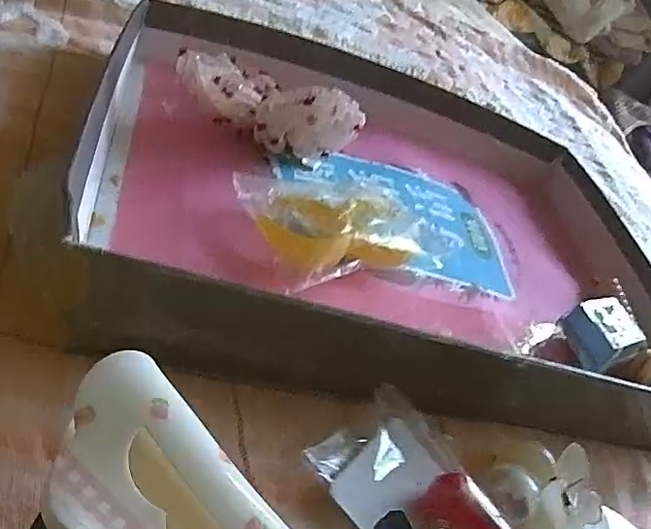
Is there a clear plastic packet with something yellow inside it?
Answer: Yes, there is a clear packet holding something yellow.
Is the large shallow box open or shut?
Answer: Open at the top
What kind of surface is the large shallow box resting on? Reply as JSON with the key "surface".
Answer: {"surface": "patterned cloth"}
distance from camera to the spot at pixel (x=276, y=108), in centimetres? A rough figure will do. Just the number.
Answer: 25
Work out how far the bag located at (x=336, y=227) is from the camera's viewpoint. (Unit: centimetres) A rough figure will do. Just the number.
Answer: 23
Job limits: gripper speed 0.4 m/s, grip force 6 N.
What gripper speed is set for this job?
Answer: 0.4 m/s
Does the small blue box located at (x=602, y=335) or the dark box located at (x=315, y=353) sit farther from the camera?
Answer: small blue box
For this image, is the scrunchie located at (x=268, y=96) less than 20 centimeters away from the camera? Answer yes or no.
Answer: no
